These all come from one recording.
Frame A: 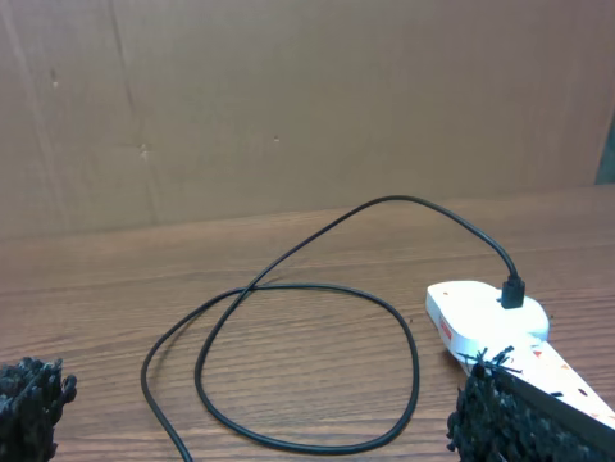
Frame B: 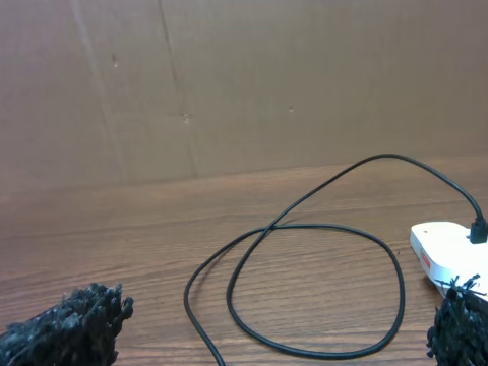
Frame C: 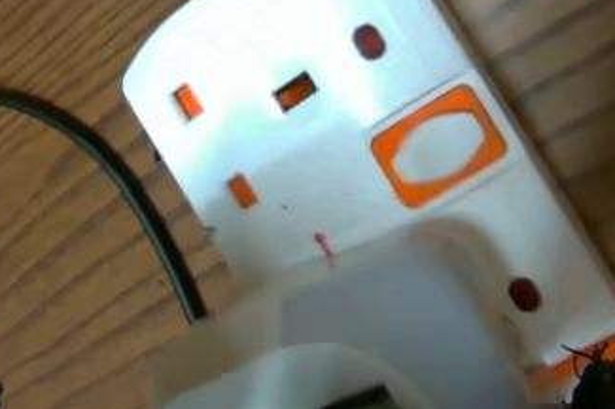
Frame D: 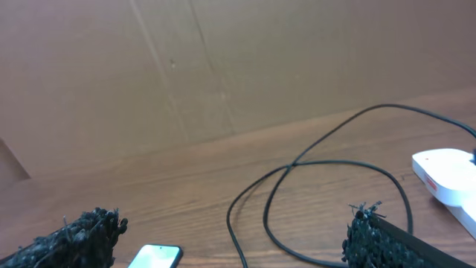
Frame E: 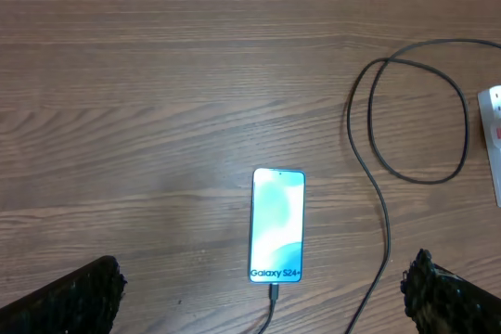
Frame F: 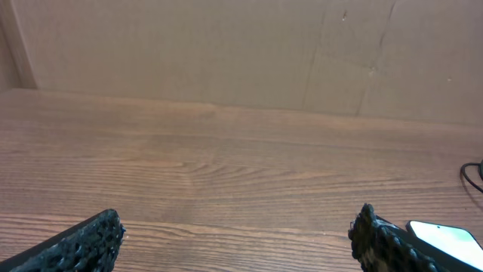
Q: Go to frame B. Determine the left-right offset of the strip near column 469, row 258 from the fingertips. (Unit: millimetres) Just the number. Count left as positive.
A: -164
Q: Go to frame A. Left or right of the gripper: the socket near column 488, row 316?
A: right
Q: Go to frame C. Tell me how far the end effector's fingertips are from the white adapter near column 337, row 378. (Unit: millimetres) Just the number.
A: 11
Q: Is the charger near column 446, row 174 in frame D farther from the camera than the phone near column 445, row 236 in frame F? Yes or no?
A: no
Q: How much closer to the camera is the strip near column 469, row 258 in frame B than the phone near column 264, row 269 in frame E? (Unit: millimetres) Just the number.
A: 130
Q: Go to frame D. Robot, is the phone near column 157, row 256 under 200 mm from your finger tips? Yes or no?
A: no
